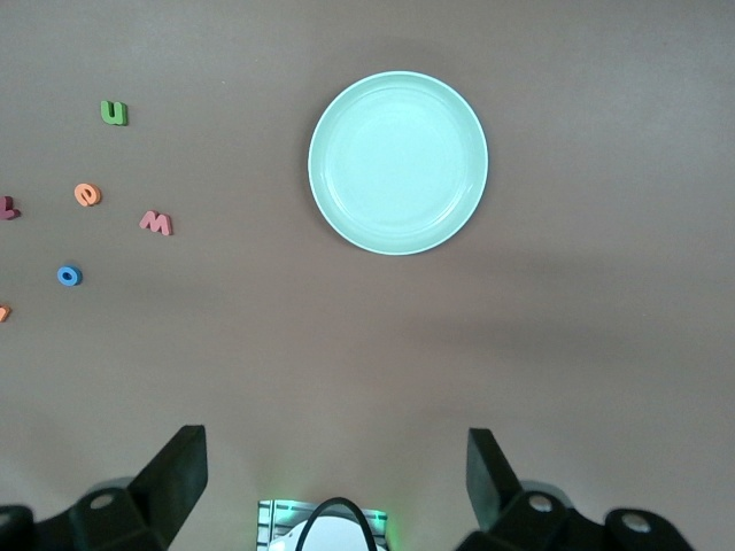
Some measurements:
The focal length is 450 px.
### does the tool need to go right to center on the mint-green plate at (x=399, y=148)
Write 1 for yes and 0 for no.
1

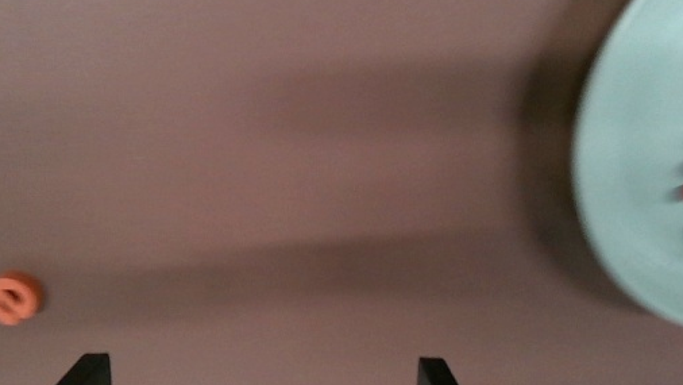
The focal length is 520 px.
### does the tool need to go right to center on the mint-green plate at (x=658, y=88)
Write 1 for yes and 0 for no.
1

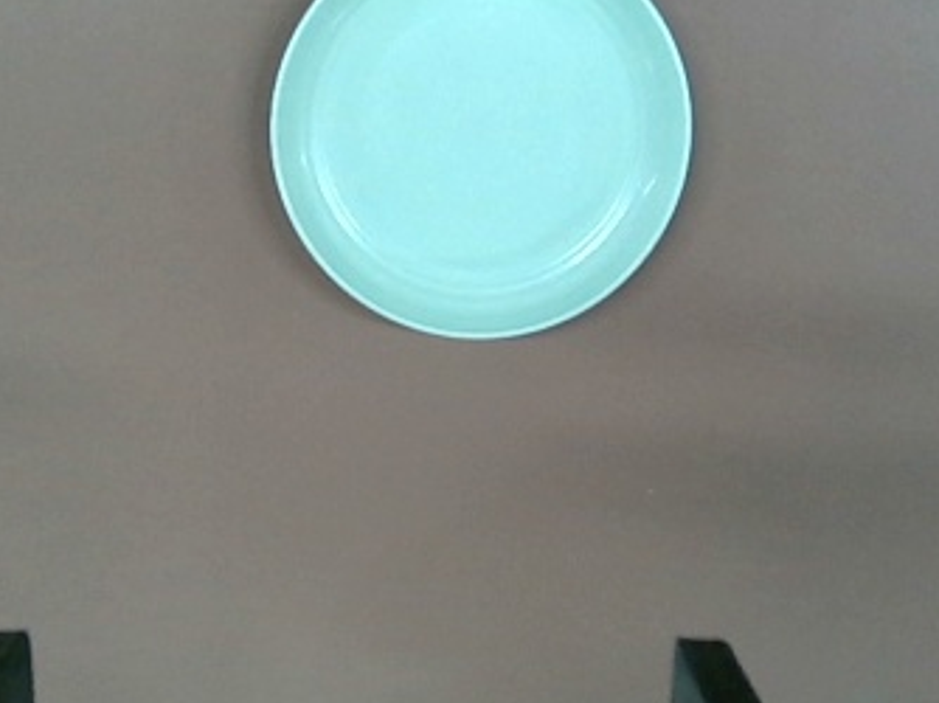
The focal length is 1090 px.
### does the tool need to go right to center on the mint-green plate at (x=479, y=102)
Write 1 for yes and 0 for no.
1

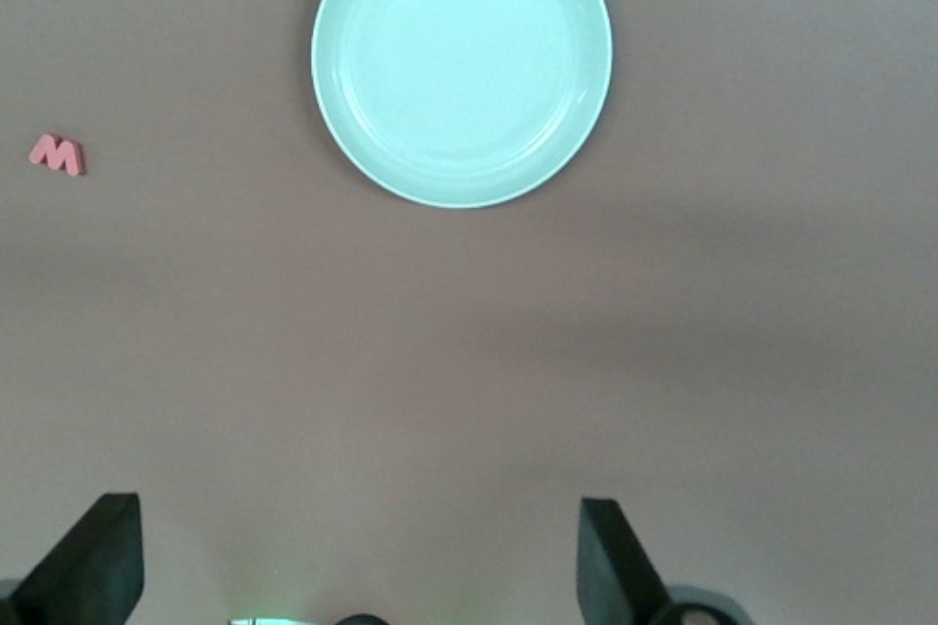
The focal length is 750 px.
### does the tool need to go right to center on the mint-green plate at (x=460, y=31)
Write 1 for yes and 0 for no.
1

